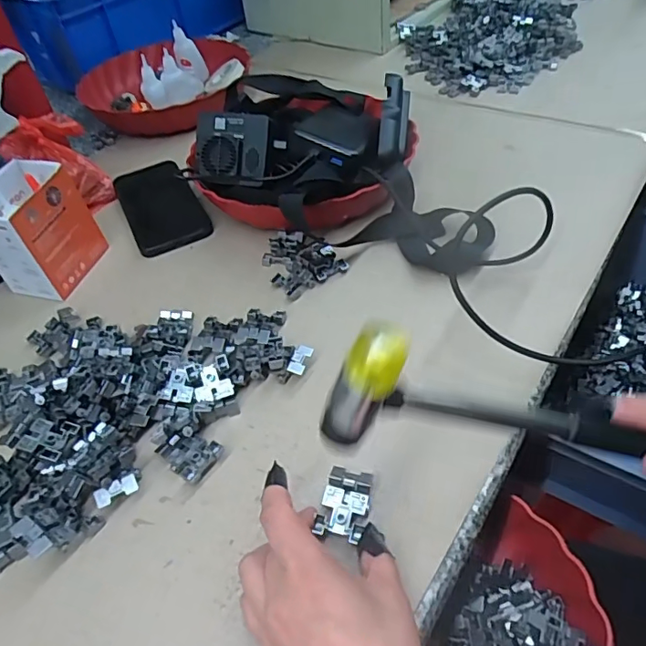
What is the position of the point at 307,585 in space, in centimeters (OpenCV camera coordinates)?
(-0.7, 12.3, 24.7)

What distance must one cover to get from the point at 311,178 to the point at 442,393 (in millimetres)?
217

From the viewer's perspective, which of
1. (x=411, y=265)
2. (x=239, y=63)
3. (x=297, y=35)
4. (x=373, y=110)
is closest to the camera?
(x=411, y=265)

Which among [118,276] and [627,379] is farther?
[627,379]

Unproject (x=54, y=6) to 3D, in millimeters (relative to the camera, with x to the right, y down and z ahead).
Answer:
(-394, -463, 774)

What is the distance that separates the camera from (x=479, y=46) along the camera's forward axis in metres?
0.772

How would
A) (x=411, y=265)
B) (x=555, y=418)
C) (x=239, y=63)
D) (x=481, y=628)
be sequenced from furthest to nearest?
(x=239, y=63), (x=411, y=265), (x=481, y=628), (x=555, y=418)

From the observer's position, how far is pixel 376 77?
79.7 cm

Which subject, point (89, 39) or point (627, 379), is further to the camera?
point (89, 39)

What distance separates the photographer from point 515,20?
2.600 ft

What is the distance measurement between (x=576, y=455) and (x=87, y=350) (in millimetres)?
468

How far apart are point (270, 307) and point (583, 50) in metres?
0.642

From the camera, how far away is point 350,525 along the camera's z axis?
32.5 centimetres

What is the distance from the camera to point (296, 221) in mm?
493

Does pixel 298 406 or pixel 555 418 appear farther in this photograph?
pixel 298 406

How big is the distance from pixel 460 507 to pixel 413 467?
0.038 metres

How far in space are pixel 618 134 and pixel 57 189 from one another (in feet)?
2.013

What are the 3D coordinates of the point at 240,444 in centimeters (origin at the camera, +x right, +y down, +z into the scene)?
(-6.0, 8.8, 38.3)

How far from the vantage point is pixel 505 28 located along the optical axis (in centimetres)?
78.6

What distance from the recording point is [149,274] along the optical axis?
1.743ft

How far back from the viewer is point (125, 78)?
86.1 cm

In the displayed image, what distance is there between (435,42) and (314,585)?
841 mm

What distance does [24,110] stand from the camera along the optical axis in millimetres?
638
